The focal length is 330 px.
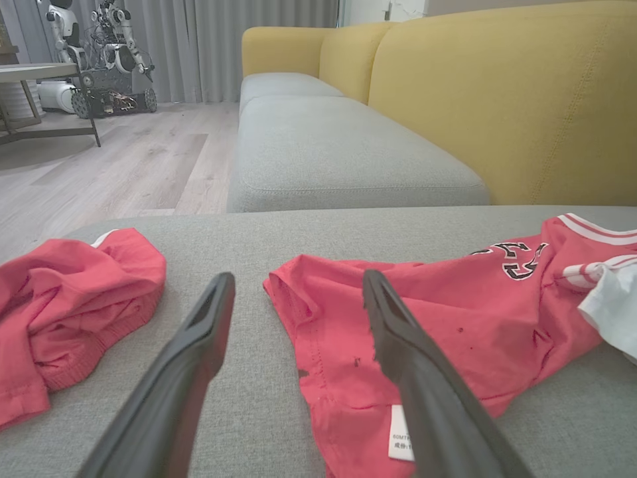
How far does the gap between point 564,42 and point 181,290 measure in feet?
2.56

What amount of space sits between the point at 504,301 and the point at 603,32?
24.35 inches

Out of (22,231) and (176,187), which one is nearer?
(22,231)

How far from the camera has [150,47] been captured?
122.94 inches

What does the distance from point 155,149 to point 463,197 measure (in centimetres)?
186.3

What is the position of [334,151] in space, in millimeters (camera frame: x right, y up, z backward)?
(34, 196, -744)

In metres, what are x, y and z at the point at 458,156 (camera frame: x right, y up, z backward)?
(0.374, 0.221, -0.899)

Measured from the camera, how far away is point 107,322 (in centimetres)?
22.2

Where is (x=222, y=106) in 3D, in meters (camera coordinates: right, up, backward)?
(-0.977, 1.349, -3.287)

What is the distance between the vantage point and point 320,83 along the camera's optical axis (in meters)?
2.08

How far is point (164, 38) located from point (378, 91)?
276.1 centimetres

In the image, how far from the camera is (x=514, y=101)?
71.6 cm

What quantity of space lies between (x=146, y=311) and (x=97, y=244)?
117mm

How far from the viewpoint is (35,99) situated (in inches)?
99.11

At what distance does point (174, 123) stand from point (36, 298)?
2.74 m

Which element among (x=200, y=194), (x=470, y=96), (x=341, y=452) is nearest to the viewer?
(x=341, y=452)

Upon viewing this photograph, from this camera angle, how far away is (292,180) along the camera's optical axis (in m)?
0.65

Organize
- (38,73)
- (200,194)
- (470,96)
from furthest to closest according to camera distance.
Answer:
(38,73) → (200,194) → (470,96)

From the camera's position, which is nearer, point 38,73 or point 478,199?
point 478,199

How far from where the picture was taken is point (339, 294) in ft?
0.77

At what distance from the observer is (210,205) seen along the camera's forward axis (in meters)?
1.31

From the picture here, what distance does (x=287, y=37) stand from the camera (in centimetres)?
256.8

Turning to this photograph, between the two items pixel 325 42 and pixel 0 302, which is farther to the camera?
pixel 325 42
